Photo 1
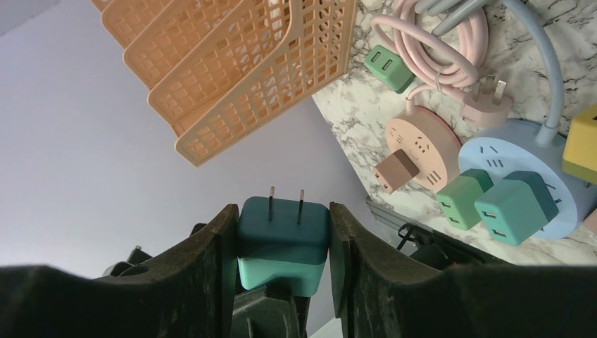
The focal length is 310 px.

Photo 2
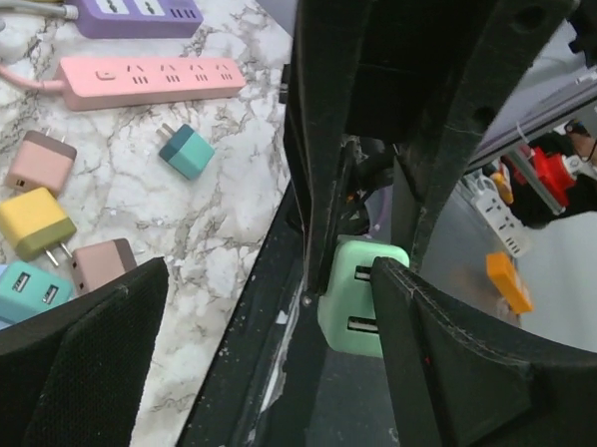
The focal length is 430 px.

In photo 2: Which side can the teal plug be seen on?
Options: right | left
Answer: left
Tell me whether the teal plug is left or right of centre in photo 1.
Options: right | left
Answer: right
